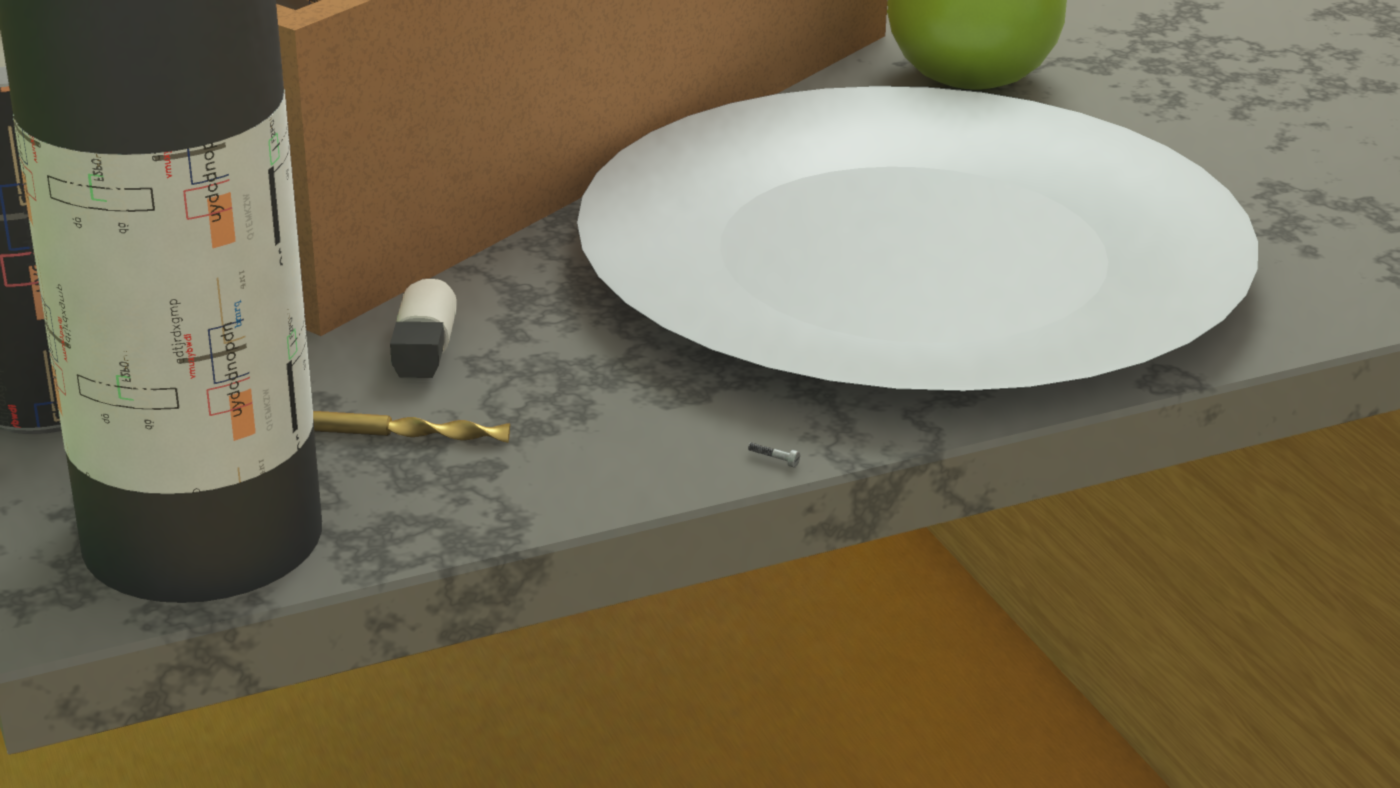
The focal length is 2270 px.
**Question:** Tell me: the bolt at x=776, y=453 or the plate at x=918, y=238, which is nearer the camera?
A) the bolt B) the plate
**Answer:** A

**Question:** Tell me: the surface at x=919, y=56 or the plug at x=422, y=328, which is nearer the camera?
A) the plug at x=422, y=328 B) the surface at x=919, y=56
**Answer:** A

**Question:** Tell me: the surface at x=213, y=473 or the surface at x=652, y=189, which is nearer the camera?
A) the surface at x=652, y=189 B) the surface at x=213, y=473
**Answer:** B

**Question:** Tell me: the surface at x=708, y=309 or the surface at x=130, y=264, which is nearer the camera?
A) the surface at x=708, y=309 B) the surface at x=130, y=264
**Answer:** B

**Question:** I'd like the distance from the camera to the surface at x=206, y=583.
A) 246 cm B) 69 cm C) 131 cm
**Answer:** B

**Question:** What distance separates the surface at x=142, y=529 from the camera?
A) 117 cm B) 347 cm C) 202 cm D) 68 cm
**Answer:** D

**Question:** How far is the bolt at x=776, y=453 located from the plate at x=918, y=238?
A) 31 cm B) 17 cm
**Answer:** B

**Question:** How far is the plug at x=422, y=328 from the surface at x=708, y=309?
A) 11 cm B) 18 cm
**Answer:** A

